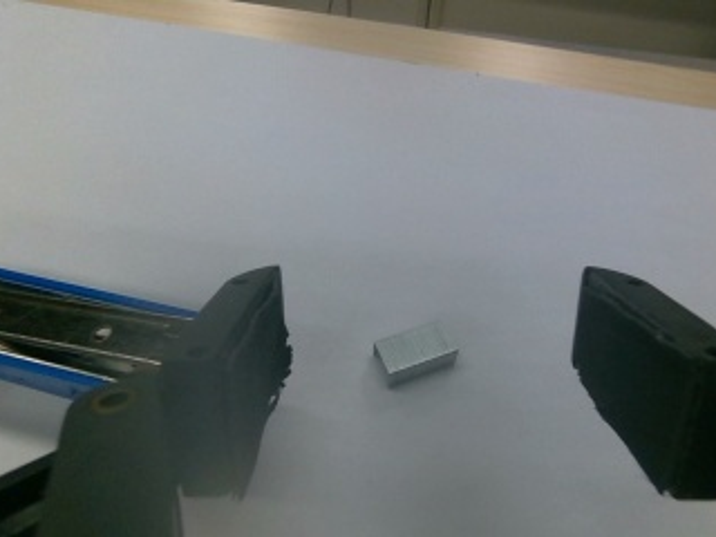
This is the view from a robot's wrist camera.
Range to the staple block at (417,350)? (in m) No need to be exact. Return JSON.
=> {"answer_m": 0.15}
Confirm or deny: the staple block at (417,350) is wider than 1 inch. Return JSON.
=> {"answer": false}
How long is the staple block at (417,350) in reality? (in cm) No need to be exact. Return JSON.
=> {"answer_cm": 2}
